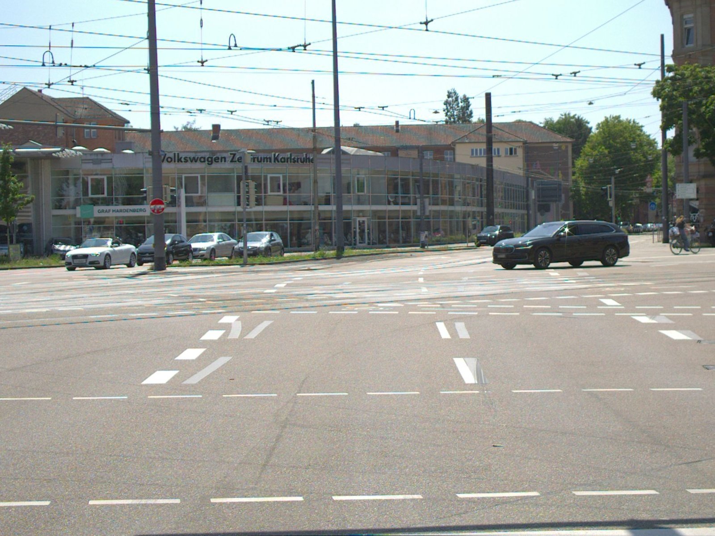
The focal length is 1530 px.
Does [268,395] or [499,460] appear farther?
[268,395]

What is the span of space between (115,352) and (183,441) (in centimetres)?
847

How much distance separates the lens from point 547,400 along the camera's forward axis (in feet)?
46.9

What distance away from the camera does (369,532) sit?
790 cm

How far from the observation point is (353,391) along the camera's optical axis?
49.6 feet

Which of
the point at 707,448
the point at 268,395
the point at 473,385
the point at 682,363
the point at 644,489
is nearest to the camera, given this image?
the point at 644,489

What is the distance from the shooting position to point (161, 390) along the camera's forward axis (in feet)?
49.8

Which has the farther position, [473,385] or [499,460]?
[473,385]

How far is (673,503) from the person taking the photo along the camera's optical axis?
28.6 feet

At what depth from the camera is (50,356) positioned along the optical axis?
19.0 metres

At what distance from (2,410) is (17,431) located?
1671 millimetres

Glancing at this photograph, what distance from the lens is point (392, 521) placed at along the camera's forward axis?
8205mm

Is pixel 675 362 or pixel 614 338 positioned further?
pixel 614 338

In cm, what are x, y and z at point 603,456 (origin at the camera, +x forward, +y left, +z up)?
(1062, -170, -130)

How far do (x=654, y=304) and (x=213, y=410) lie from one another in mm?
16639

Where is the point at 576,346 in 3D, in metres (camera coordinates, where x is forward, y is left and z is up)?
(20.44, -2.92, -1.04)

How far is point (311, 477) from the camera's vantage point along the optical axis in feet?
32.1

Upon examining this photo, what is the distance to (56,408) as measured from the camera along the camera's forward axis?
13.7m

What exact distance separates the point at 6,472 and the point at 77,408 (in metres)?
3.88

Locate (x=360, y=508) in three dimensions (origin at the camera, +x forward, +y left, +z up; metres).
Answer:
(8.61, -0.02, -1.34)

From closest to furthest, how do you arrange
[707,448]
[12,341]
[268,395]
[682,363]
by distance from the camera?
[707,448] < [268,395] < [682,363] < [12,341]

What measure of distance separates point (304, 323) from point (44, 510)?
51.9ft

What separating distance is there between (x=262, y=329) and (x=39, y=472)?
13379 millimetres
